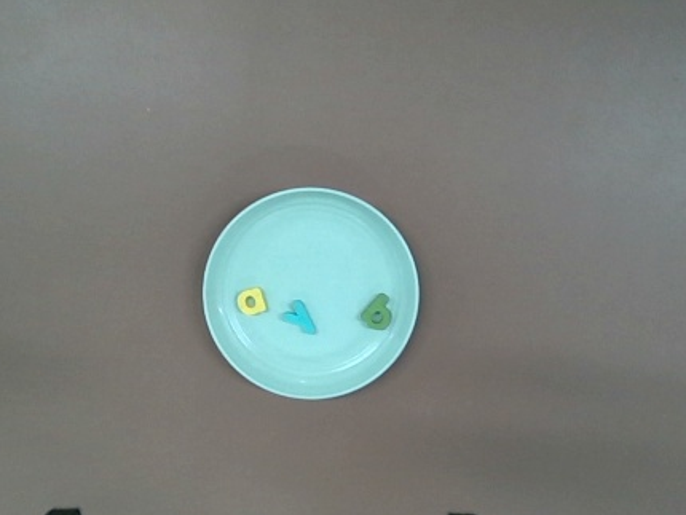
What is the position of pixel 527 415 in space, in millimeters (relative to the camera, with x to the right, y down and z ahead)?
(181, 156, 608)

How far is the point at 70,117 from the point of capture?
0.565 metres

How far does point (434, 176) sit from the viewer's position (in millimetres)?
577

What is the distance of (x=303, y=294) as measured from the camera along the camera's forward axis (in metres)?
0.585

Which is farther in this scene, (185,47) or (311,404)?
(311,404)

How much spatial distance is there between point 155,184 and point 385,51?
0.790ft

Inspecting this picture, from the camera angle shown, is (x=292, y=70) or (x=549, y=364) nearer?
(x=292, y=70)

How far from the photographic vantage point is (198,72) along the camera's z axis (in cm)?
56.2

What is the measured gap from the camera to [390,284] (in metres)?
0.581

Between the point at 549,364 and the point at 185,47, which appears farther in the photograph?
the point at 549,364

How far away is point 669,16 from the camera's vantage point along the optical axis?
0.563 meters

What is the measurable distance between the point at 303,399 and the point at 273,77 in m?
0.305

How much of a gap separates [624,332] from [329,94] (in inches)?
14.07

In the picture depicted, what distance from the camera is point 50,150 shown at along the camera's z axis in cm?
56.9

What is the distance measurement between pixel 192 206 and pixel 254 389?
0.188m

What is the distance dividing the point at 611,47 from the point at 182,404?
51.7 cm

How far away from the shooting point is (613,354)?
23.67 inches

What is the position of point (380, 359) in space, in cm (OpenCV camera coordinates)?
(3.5, 9.7, 58.2)

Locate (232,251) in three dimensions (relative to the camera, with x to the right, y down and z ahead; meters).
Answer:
(-0.103, -0.005, 0.571)

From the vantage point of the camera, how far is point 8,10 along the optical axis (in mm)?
552

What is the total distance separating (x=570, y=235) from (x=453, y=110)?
15.8cm
